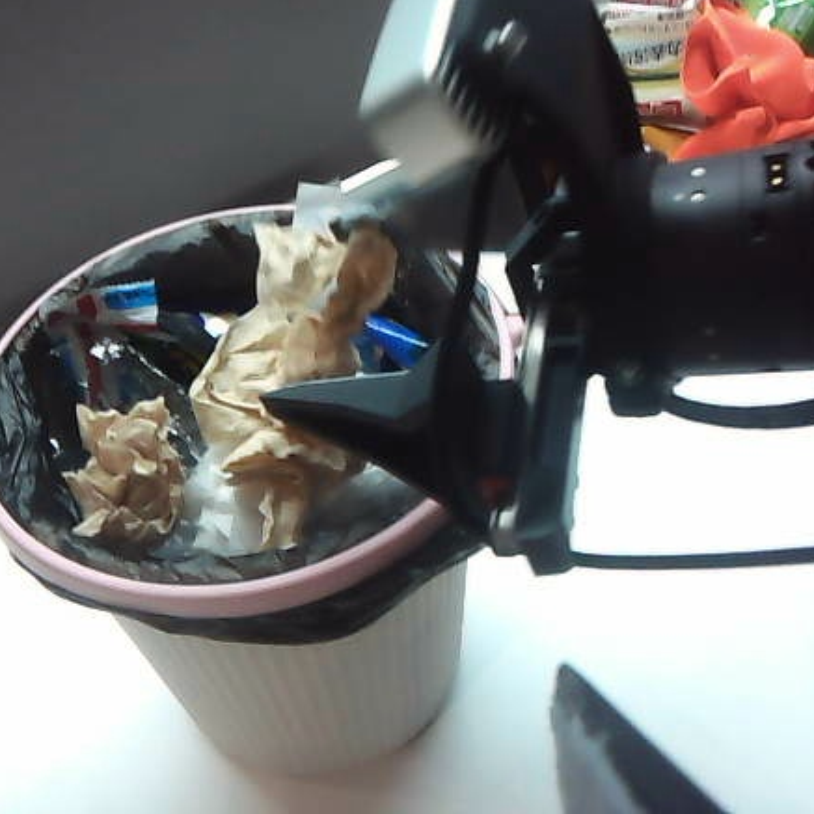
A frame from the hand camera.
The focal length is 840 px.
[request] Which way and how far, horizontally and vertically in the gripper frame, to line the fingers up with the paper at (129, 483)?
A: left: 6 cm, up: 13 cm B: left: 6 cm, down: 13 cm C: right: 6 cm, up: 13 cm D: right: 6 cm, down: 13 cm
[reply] B
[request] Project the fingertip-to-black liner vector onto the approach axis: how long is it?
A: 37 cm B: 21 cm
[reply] A
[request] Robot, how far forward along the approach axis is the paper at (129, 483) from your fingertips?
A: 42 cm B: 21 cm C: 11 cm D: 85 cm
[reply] B
